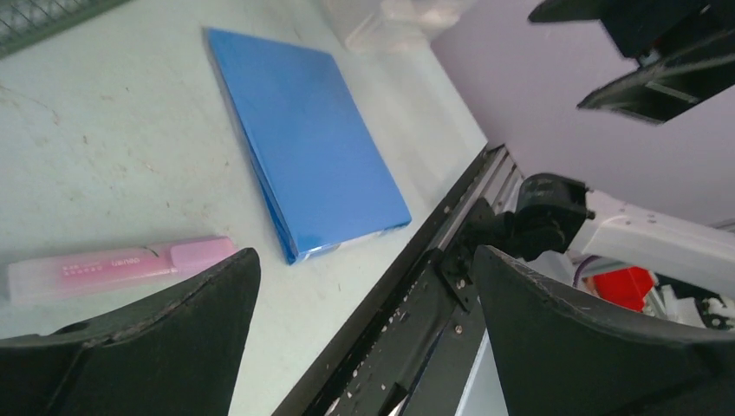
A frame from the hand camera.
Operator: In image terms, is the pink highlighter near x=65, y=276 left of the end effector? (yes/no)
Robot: Yes.
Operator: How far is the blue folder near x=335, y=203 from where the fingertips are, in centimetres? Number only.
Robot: 20.4
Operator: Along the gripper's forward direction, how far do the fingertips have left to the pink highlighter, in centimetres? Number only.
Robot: 1.6
